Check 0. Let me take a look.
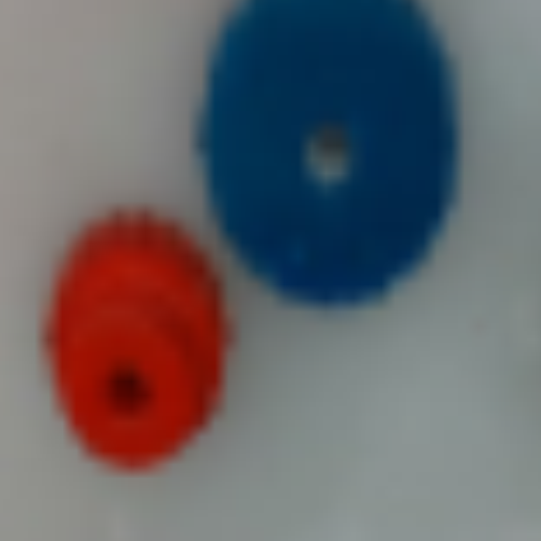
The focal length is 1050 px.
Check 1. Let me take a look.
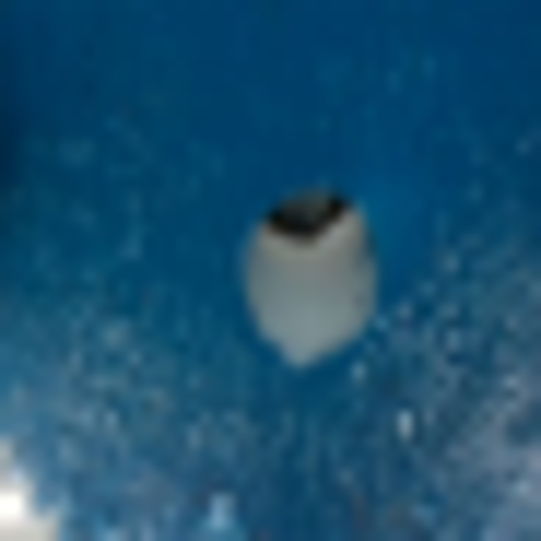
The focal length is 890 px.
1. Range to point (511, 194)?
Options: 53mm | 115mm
115mm
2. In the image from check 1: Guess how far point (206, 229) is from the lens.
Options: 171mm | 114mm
114mm
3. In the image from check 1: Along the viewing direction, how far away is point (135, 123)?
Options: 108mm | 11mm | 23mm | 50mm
108mm
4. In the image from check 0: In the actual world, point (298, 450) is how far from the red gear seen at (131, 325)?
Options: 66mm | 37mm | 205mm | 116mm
66mm
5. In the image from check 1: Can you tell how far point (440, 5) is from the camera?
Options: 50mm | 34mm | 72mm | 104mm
104mm
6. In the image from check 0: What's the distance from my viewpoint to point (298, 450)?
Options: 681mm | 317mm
317mm
